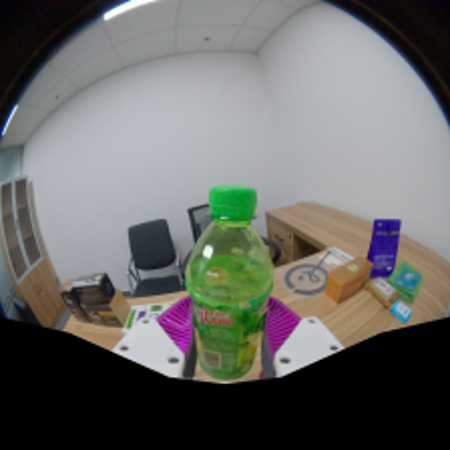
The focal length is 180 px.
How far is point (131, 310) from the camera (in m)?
0.478
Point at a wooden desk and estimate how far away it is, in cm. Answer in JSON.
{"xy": [338, 226], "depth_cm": 83.3}
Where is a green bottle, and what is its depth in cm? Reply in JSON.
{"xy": [228, 282], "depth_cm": 8.4}
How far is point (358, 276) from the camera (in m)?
0.349
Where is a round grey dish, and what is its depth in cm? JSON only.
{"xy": [306, 280], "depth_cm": 50.1}
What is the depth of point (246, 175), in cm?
163.8
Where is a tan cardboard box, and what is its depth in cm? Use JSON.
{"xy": [346, 280], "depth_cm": 34.9}
